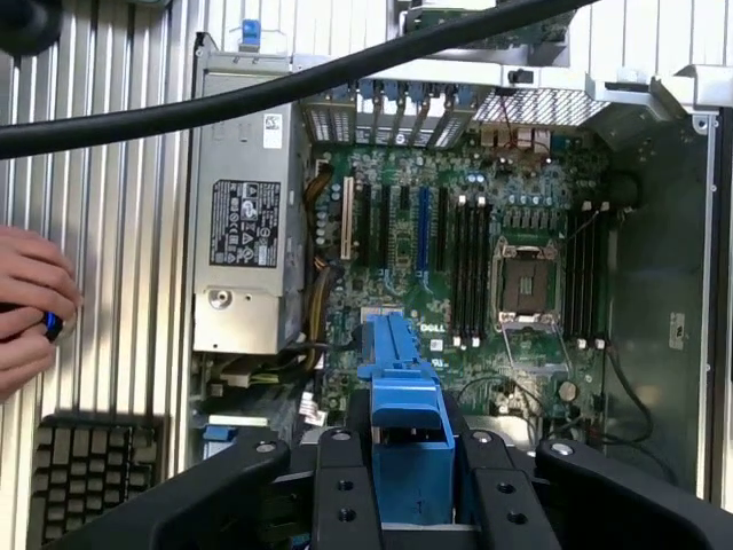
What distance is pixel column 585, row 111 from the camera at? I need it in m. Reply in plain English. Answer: Seen from the camera, pixel column 585, row 111 lies at a depth of 0.396 m.
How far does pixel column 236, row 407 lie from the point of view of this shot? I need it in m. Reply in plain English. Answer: In this image, the depth of pixel column 236, row 407 is roughly 0.374 m.
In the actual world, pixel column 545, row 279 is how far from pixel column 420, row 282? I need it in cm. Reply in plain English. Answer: From pixel column 545, row 279 to pixel column 420, row 282 it is 13.8 cm.
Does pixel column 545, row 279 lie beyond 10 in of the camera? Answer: Yes
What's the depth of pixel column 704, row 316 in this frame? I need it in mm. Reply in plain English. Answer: Pixel column 704, row 316 sits 347 mm from the camera.
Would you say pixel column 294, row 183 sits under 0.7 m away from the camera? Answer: Yes
